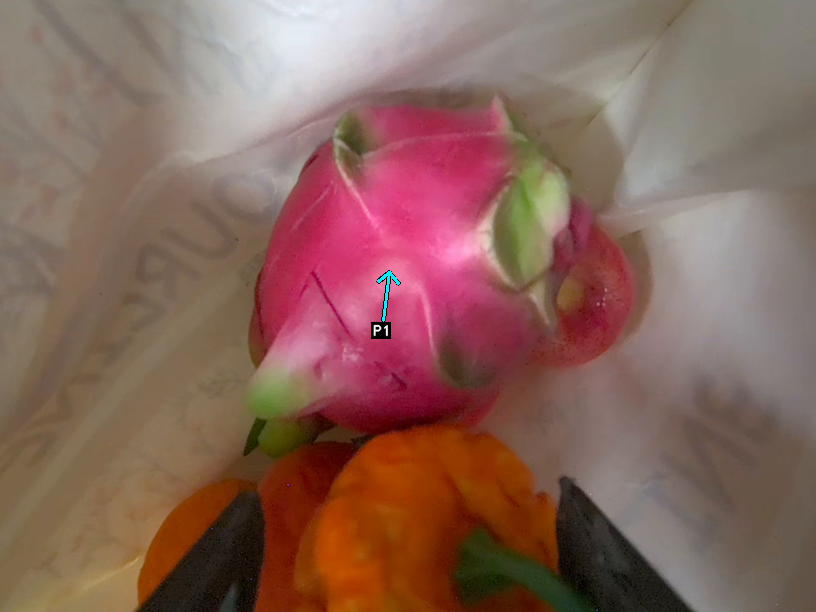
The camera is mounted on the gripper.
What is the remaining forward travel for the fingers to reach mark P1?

approx. 0.7 inches

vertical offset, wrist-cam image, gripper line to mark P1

up: 1.8 inches

